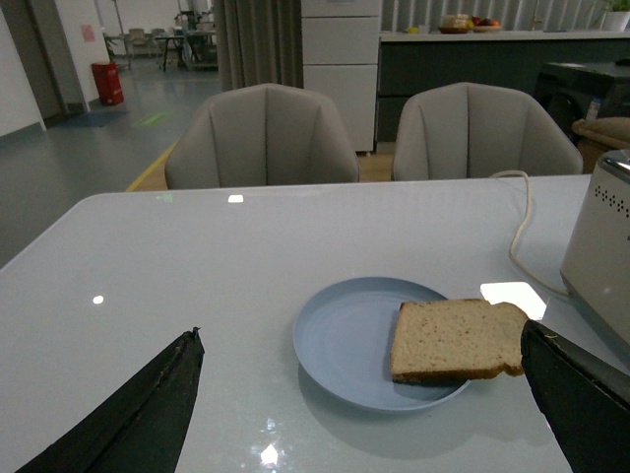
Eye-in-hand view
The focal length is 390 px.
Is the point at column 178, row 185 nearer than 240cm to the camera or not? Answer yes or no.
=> yes
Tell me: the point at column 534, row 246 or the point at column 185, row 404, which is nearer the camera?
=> point at column 185, row 404
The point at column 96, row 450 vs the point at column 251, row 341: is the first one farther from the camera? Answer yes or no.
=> no
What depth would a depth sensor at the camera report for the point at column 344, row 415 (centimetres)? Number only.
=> 36
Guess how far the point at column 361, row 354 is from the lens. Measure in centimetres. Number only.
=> 43
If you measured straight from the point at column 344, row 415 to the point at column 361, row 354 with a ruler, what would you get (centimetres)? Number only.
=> 8
